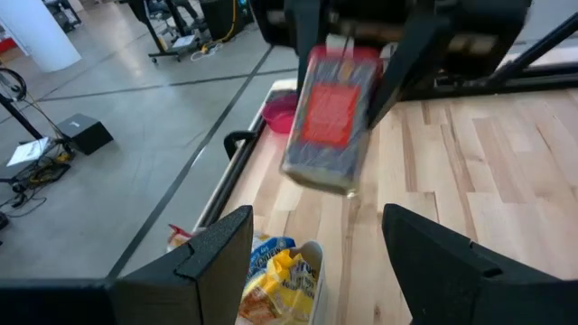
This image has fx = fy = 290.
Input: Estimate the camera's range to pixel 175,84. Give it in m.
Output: It's 3.378 metres away.
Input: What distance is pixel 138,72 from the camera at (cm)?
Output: Maybe 398.5 centimetres.
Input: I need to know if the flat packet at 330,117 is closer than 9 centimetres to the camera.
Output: nope
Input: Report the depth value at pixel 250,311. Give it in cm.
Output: It's roughly 27.4 centimetres from the lens.
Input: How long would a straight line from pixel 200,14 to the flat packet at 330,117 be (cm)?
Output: Estimated: 470.1 centimetres.
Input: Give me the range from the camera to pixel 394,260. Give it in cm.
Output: That's 9.5 centimetres.
